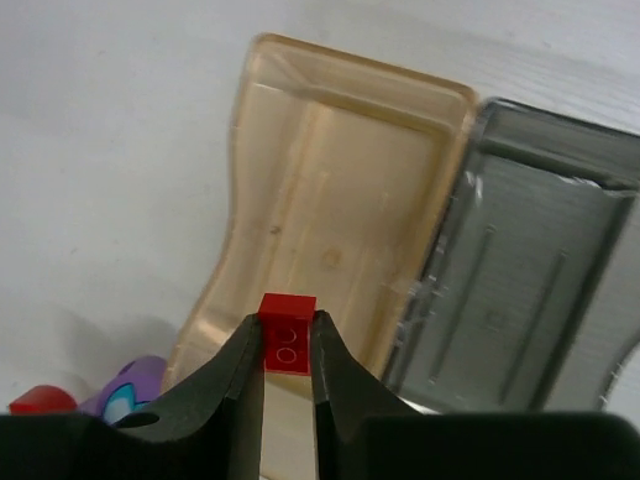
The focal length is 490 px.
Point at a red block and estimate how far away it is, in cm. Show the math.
Position in the image: (284, 313)
Opposite edges: (281, 371), (288, 295)
Apparent span = √((288 − 281)² + (371 − 295)²) = 76 px
Real span ≈ 2.3 cm
Distance from the camera = focal length × real span / apparent span = 490 × 2.3 / 76 = 14.8 cm
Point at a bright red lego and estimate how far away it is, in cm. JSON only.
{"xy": [46, 398], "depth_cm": 24.4}
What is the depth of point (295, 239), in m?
0.241
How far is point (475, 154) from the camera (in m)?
0.213
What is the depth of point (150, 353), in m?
0.273
